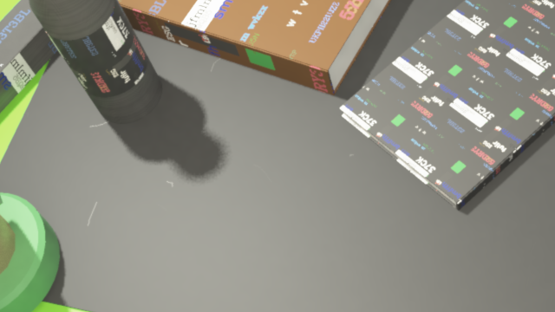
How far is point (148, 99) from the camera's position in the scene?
2.502ft

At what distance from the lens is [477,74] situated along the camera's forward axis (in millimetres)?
709

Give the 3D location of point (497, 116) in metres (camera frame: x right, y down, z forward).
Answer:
(0.164, -0.030, 0.685)

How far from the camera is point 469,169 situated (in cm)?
66.7

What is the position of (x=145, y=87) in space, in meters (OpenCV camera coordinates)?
(-0.110, -0.057, 0.752)

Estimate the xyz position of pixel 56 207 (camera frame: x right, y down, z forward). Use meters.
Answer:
(-0.182, 0.042, 0.742)

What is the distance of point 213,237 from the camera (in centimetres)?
69.6

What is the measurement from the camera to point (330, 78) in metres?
0.730

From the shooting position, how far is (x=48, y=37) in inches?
32.19

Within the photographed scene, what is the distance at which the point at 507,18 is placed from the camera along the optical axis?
0.731 metres

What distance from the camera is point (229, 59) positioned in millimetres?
782

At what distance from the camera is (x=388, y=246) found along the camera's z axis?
2.169 feet
